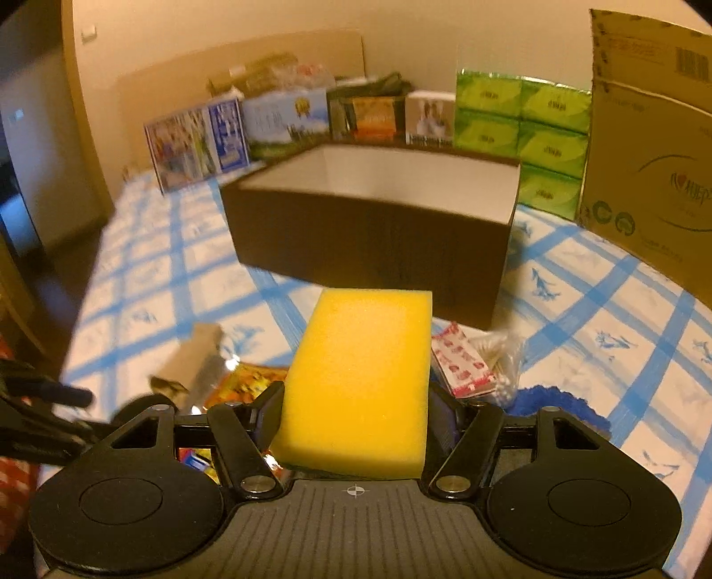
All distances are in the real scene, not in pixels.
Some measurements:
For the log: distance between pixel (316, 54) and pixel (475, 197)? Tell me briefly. About 156.3 centimeters apart.
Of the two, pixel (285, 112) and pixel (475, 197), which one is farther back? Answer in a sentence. That's pixel (285, 112).
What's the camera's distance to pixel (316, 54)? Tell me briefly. Close to 140.2 centimeters.
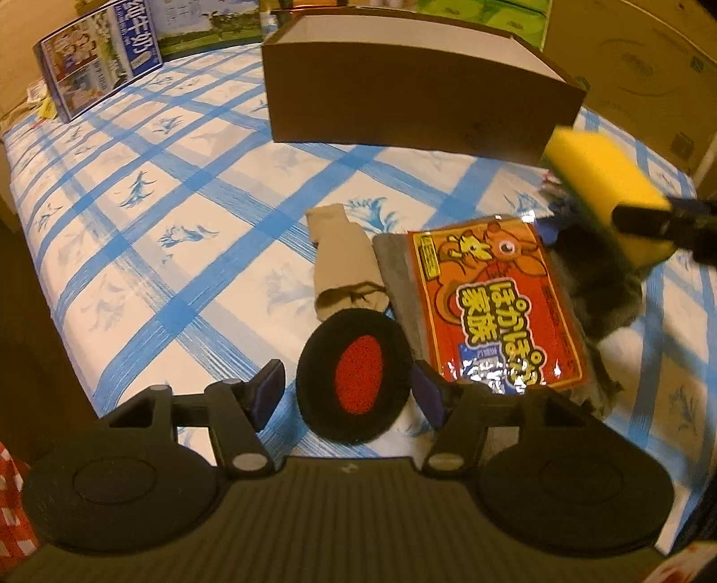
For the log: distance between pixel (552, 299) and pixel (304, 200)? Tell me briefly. About 21.8 centimeters apart.
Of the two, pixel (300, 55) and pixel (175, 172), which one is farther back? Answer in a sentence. That's pixel (175, 172).
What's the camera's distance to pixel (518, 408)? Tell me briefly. Close to 8.1 centimeters.
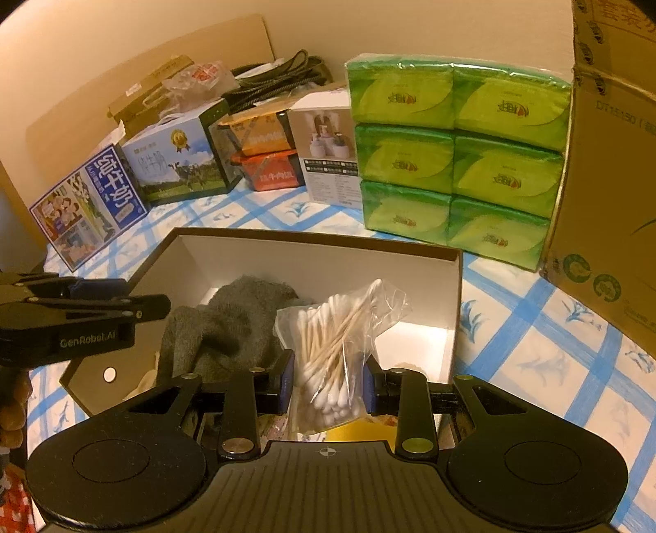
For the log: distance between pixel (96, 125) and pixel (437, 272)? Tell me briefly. About 151.3 centimeters apart.
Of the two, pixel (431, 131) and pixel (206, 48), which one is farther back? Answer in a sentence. That's pixel (206, 48).
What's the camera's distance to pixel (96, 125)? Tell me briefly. Close to 95.4 centimeters.
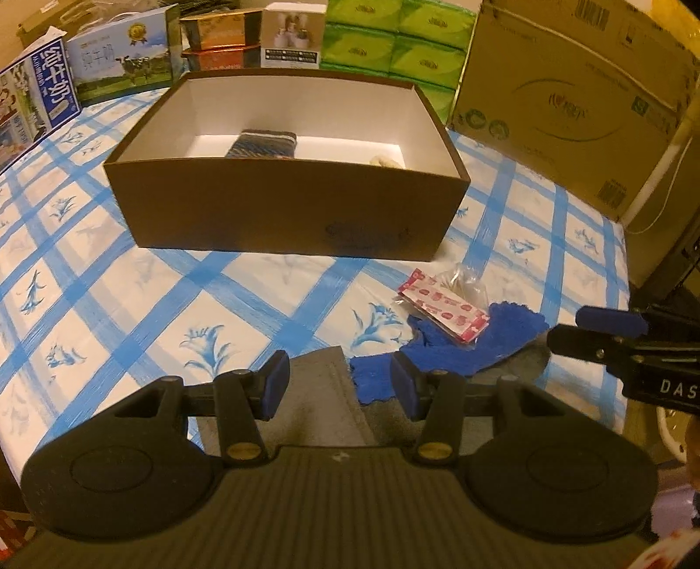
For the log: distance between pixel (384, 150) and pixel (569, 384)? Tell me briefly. About 41.3 centimeters apart.
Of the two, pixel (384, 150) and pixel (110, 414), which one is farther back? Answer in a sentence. That's pixel (384, 150).
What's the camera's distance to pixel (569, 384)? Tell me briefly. Close to 27.8 centimeters.
